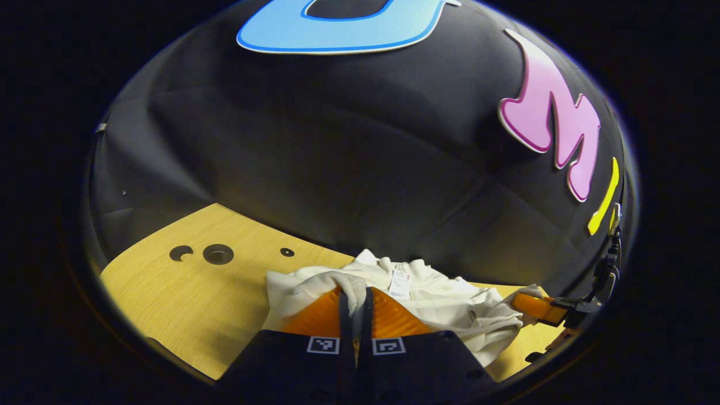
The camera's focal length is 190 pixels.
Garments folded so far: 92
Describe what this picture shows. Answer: A gripper with orange fingers is at a crumpled off-white piece of clothing on a light wooden table, with a black backdrop behind it that has large colorful letters on it.
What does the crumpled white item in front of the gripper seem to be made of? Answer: Soft cloth
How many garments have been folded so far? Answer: So far, 92 garments have been folded.
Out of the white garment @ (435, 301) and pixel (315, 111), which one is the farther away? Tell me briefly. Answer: Farther: the white garment @ (435, 301)
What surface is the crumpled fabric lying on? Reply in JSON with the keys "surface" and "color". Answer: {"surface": "wooden table", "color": "light tan"}
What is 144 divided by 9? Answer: 144 divided by 9 is 16.
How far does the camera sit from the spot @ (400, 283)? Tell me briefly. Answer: That's 278 millimeters.
